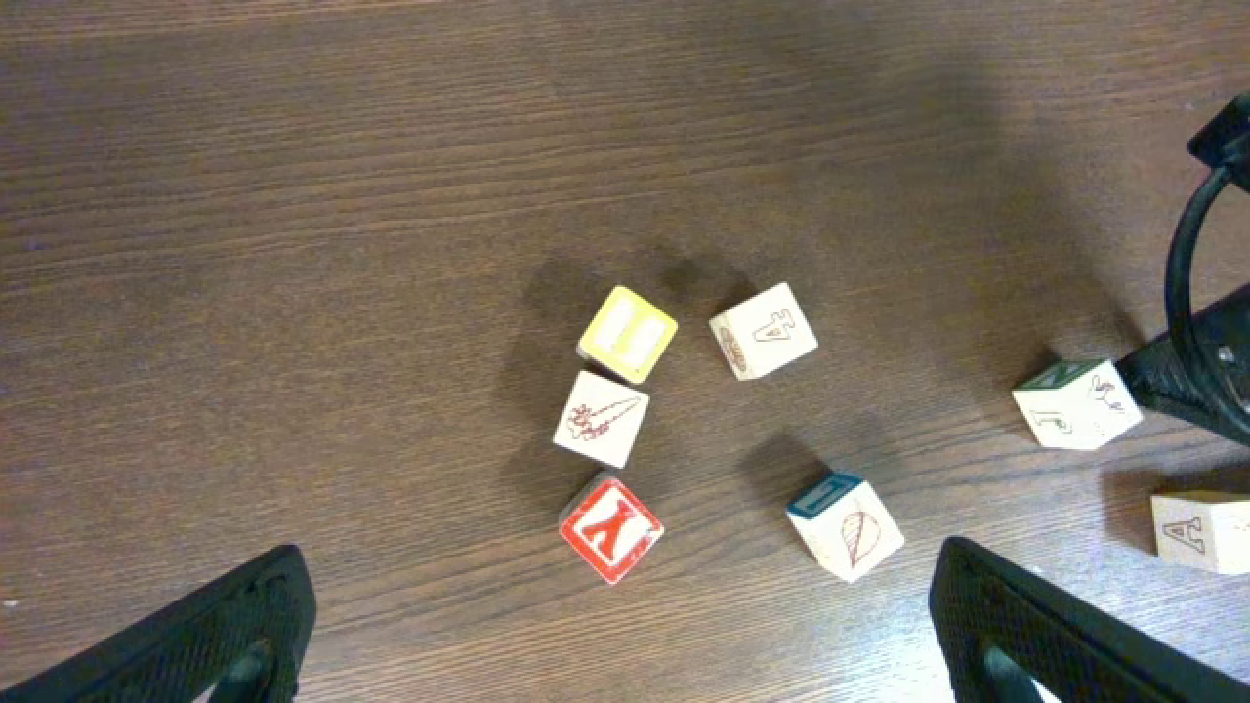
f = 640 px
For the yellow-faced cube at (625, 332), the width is 31 mm.
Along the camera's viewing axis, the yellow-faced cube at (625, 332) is 252 mm out.
